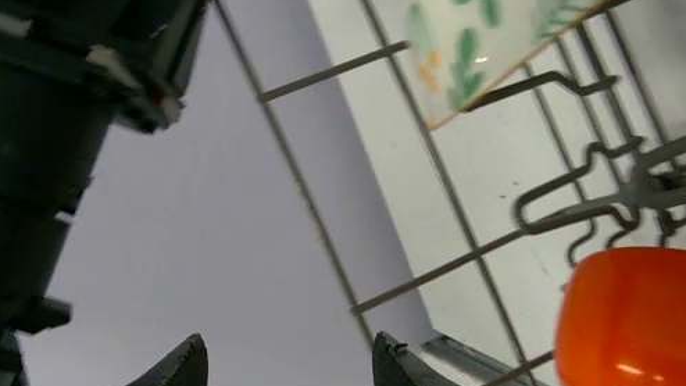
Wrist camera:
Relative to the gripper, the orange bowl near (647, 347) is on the right.
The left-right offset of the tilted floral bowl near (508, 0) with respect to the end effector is 0.052 meters to the right.
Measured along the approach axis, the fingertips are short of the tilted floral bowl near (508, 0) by 0.046 meters.
